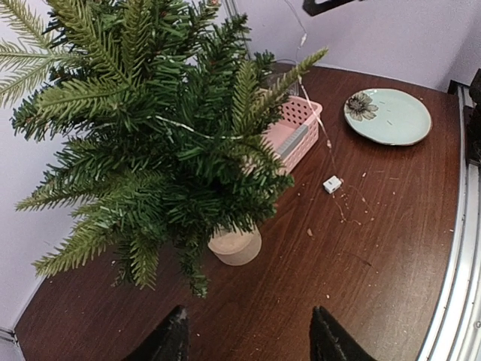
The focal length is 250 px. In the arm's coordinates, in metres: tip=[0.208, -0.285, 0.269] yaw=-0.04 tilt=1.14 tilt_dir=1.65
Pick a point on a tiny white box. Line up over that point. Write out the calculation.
Tiny white box: pixel (332, 183)
Spot straight below the gripper: (297, 350)
Error right in the picture ≈ 0.086 m
Error up in the picture ≈ 0.256 m
Picture right, in the arm's axes = (cos(yaw), sin(yaw)) = (cos(-0.04), sin(-0.04)) = (0.999, -0.040)
Picture up, in the arm's axes = (-sin(yaw), cos(yaw)) = (0.040, 0.999)
Move = error right × picture right + error up × picture up = 0.086 × (0.999, -0.040) + 0.256 × (0.040, 0.999) = (0.096, 0.252) m
Target = tip + move = (0.208, -0.285) + (0.096, 0.252) = (0.304, -0.033) m
Length of the move = √(0.096² + 0.252²) = 0.270 m
Lined up before the move (within 0.02 m)? 0.270 ≥ 0.02, so no
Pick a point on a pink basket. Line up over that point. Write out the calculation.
Pink basket: pixel (297, 131)
Spot straight below the gripper: (297, 350)
Error right in the picture ≈ 0.040 m
Error up in the picture ≈ 0.314 m
Picture right, in the arm's axes = (cos(yaw), sin(yaw)) = (cos(-0.04), sin(-0.04)) = (0.999, -0.040)
Picture up, in the arm's axes = (-sin(yaw), cos(yaw)) = (0.040, 0.999)
Move = error right × picture right + error up × picture up = 0.040 × (0.999, -0.040) + 0.314 × (0.040, 0.999) = (0.053, 0.312) m
Target = tip + move = (0.208, -0.285) + (0.053, 0.312) = (0.261, 0.027) m
Length of the move = √(0.053² + 0.312²) = 0.316 m
Lined up before the move (within 0.02 m)? 0.316 ≥ 0.02, so no
